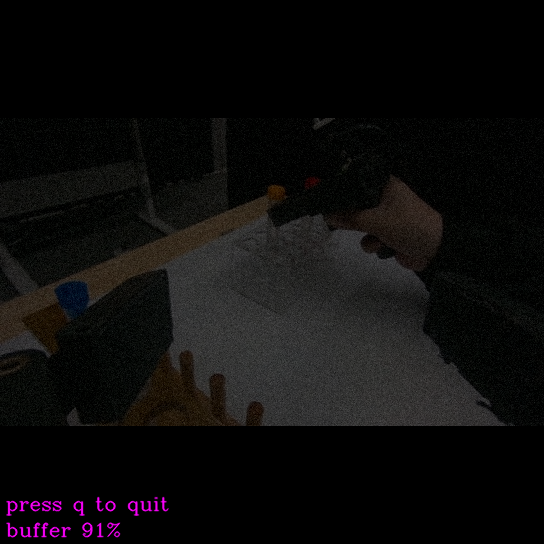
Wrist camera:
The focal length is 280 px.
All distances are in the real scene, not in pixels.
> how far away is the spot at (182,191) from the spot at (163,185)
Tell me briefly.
Looks like 18 cm.
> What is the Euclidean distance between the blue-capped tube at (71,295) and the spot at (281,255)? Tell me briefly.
roughly 20 cm
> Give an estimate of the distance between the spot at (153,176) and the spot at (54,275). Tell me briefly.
Close to 118 cm.
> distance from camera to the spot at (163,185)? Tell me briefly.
About 234 cm.
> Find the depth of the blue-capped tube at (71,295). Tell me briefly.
Somewhere near 16 cm.
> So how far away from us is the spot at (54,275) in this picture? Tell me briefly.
135 cm.
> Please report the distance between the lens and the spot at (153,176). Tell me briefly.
Estimated at 222 cm.
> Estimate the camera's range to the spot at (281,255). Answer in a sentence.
The camera is 31 cm from the spot at (281,255).
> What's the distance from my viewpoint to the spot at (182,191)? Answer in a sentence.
It's roughly 233 cm from the lens.
